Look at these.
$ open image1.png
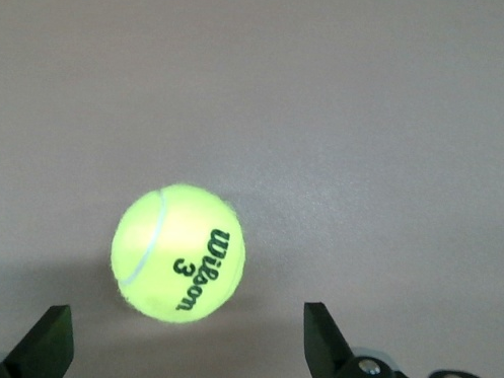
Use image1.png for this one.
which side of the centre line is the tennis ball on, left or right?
Left
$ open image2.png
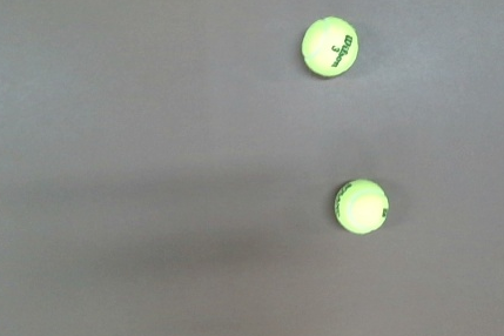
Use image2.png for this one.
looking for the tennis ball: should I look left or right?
Right
